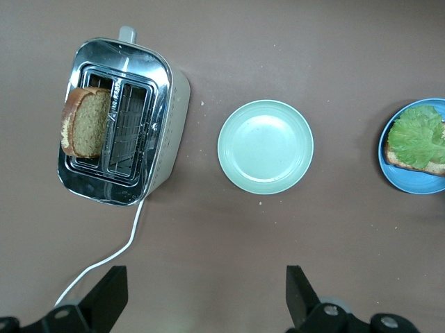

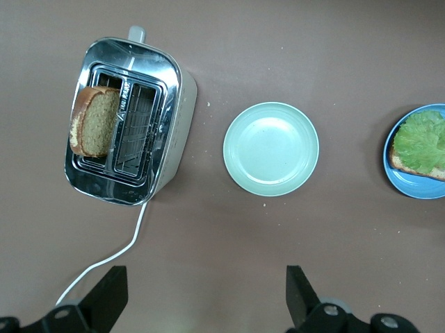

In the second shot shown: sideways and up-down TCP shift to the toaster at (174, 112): 6.5 cm left / 12.7 cm up.
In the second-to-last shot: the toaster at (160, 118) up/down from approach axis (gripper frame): 11.7 cm up.
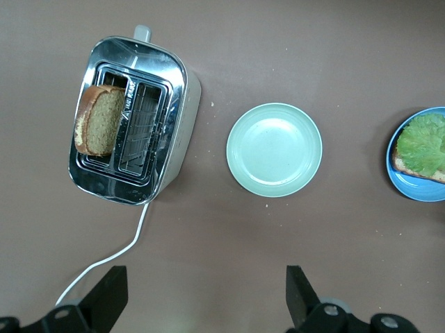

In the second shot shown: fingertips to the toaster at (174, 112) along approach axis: 25.1 cm.
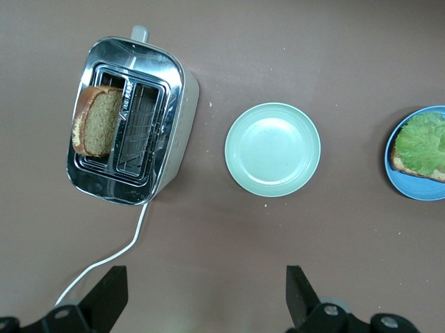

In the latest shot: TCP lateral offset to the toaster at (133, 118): 13.3 cm left.
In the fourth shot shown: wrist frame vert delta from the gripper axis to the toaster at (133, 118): 11.9 cm up.
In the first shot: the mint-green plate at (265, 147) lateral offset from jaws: 9.8 cm right.
